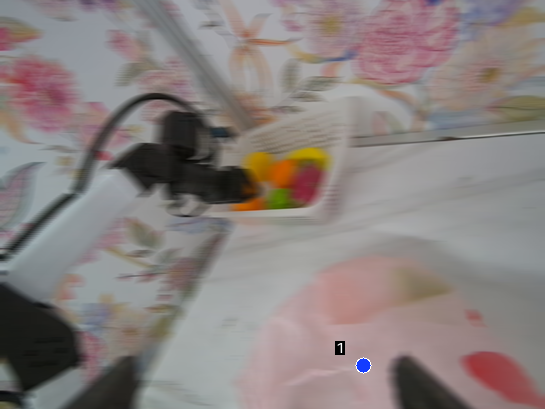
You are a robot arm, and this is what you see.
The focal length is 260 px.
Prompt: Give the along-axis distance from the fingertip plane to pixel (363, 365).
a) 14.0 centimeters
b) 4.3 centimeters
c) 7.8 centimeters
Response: c)

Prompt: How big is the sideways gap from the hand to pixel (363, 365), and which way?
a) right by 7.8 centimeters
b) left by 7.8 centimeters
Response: a)

